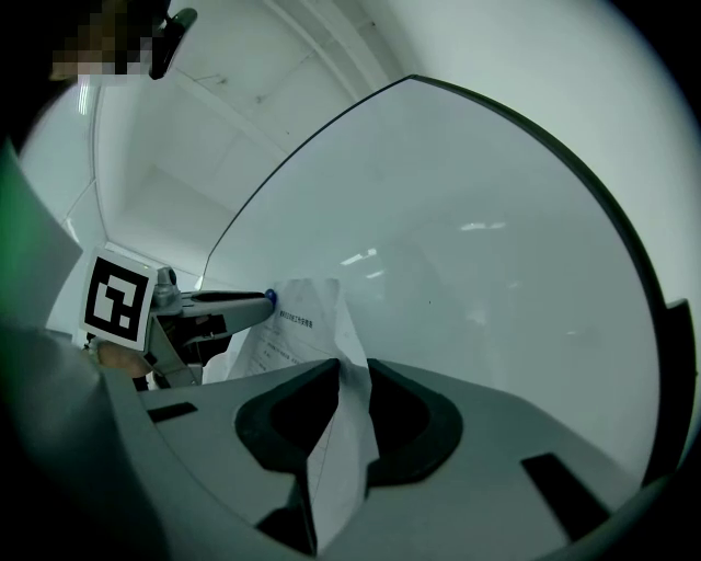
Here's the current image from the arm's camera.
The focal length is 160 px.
From the viewpoint, the spot at pixel (x=305, y=128) is farther than the spot at pixel (x=318, y=297) by approximately 158.3 centimetres.
Of the spot at pixel (x=348, y=307) and the spot at pixel (x=256, y=225), the one sitting further away is the spot at pixel (x=256, y=225).
The range from the camera to the spot at pixel (x=244, y=244) is 37.0 centimetres.
A straight line from the spot at pixel (x=318, y=297) to the spot at pixel (x=256, y=225) would be 32.9 centimetres long.
Of the two, the spot at pixel (x=282, y=178) and the spot at pixel (x=395, y=126), the one nearest the camera is the spot at pixel (x=395, y=126).
